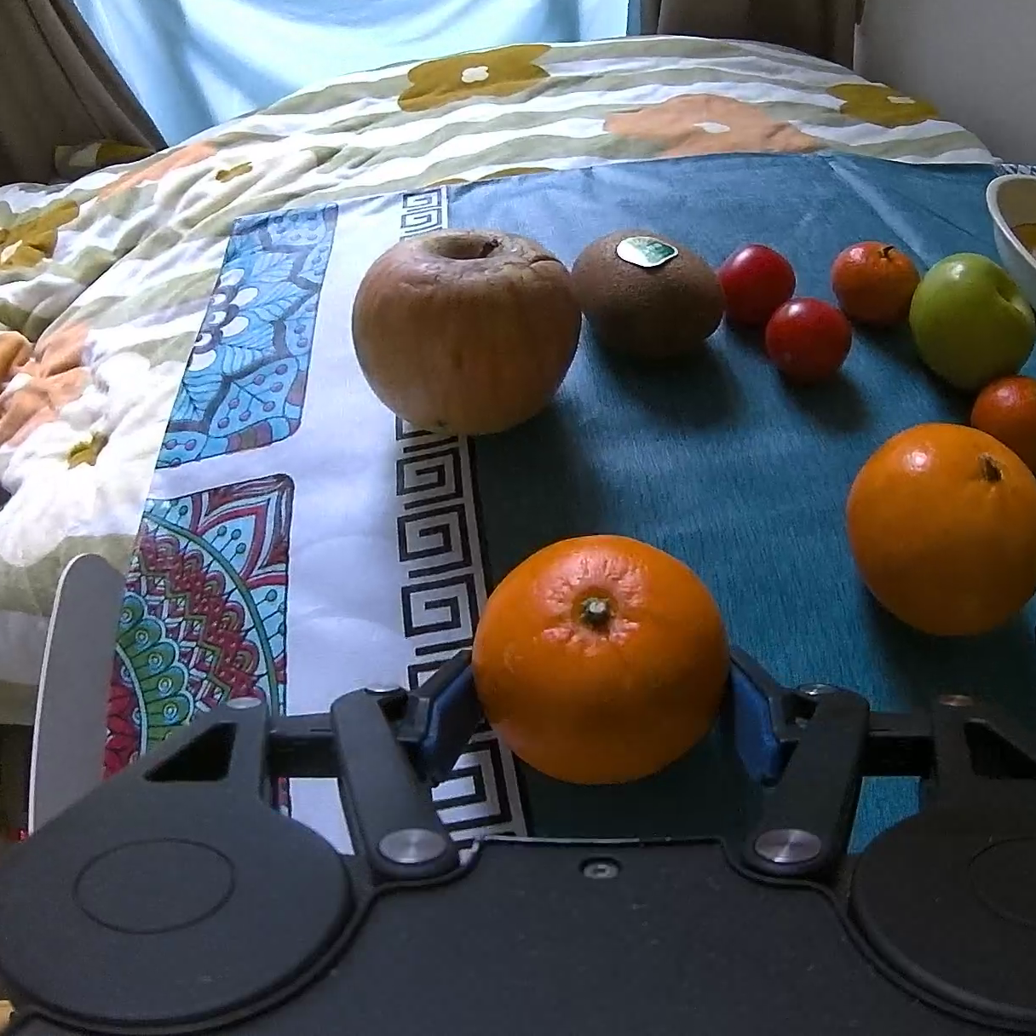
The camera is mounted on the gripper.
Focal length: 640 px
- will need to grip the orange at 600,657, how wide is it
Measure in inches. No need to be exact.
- approximately 2 in
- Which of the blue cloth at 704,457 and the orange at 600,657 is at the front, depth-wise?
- the orange
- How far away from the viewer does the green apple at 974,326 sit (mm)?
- approximately 192 mm
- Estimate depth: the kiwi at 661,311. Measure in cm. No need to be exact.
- approximately 21 cm
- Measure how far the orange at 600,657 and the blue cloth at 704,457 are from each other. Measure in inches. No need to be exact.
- approximately 4 in
